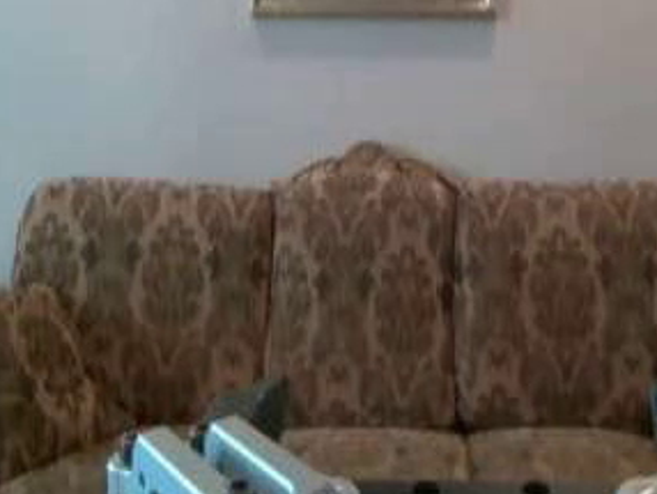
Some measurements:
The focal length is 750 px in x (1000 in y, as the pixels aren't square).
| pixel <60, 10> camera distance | 253.0 cm. |
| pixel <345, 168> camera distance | 225.7 cm. |
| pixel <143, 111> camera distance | 250.5 cm. |
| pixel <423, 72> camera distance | 237.6 cm. |
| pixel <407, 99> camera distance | 238.7 cm. |
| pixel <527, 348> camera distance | 199.2 cm. |
